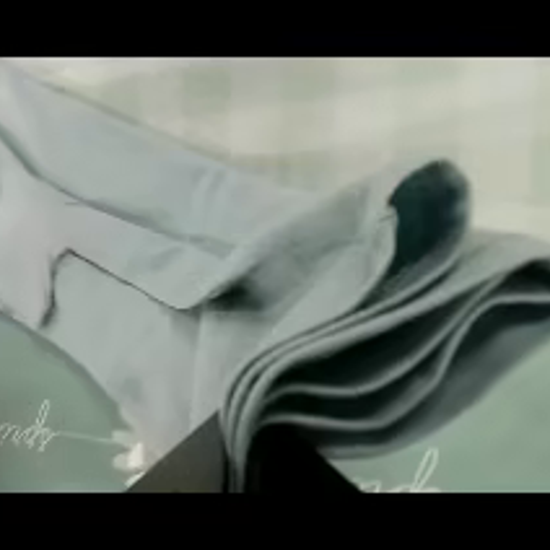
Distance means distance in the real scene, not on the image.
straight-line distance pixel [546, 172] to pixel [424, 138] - 7.0 cm
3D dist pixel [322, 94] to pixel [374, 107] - 3.7 cm
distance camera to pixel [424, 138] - 36.9 cm
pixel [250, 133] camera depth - 41.8 cm
